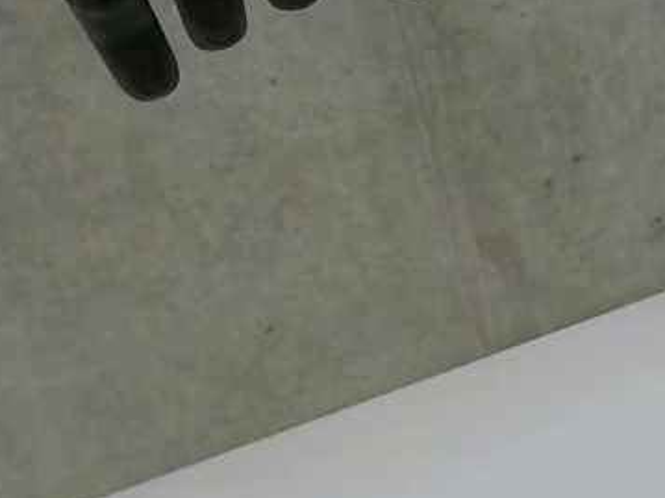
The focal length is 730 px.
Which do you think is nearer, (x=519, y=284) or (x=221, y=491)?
(x=221, y=491)

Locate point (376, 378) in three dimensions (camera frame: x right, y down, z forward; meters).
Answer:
(0.046, 0.129, 0.723)

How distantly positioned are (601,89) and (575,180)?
9.6 cm

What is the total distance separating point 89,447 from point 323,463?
0.747 ft

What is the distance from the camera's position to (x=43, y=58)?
0.649 metres

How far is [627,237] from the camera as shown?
2.429ft

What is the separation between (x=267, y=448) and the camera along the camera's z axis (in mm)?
689

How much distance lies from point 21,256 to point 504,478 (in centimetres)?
45.1

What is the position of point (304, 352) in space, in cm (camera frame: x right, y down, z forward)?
(-2.5, 10.1, 71.1)

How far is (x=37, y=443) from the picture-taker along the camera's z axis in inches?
27.23

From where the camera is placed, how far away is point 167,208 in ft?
2.223

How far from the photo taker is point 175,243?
683 millimetres

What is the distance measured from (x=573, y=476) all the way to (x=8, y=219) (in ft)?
1.669

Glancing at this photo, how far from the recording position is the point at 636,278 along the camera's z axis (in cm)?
74.8

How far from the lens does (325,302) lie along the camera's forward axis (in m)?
0.707

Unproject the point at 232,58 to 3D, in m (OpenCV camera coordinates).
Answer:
(-0.086, -0.169, 0.666)

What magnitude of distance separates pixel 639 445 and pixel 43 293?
0.512m

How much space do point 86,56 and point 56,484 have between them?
0.385 metres

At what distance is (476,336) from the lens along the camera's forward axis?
732 millimetres
